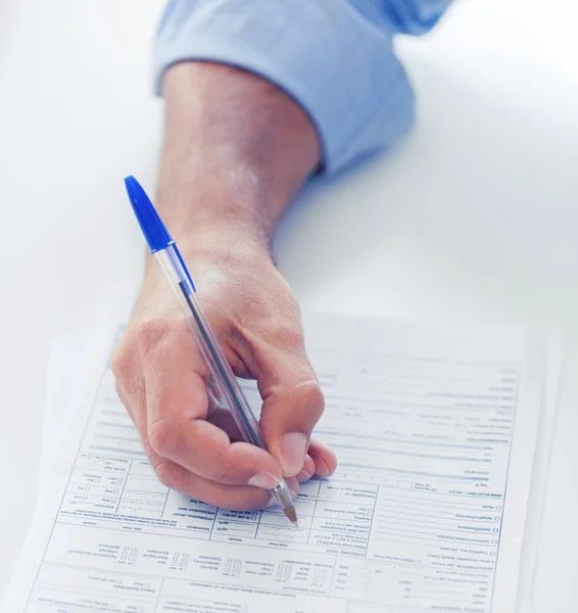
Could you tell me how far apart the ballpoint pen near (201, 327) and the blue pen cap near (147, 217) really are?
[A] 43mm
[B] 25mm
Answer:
A
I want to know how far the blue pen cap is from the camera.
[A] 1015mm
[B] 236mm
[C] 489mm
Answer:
C
